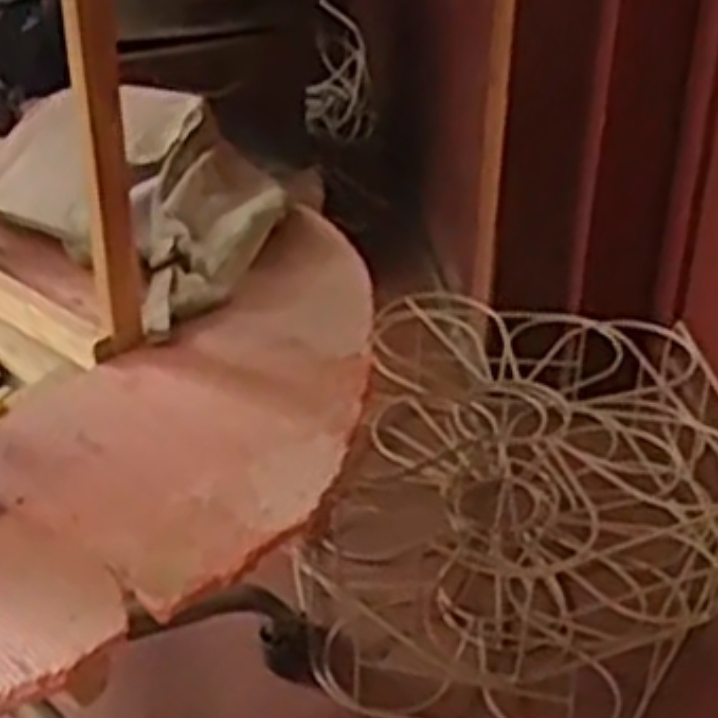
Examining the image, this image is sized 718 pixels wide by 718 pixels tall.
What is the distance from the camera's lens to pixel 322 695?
3.572ft

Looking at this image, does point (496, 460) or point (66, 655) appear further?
point (496, 460)

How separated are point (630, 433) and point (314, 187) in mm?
495

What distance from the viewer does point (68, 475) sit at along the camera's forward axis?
737 millimetres

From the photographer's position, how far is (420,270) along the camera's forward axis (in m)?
1.530

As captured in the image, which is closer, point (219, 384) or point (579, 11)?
point (219, 384)

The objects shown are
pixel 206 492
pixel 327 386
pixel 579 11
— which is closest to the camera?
pixel 206 492

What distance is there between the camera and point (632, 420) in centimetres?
119.2

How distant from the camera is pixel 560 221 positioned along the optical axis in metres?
1.273

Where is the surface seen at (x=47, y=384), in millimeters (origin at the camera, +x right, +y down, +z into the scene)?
(-189, 16, 810)

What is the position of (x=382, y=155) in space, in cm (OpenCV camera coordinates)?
(2.9, -25.7, 170.4)

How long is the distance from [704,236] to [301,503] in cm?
63.8

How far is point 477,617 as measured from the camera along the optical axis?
113.0 centimetres

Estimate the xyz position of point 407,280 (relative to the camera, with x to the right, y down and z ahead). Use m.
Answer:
(0.055, -0.090, 1.552)

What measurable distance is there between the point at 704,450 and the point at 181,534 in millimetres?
598

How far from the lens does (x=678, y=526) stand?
1110 millimetres

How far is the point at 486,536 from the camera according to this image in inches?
44.69

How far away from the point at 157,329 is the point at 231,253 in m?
0.075

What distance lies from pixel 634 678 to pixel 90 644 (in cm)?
58.1

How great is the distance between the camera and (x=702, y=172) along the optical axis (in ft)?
3.934

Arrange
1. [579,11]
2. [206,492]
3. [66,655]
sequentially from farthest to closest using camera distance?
[579,11]
[206,492]
[66,655]

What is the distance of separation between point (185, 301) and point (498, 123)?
1.715 feet
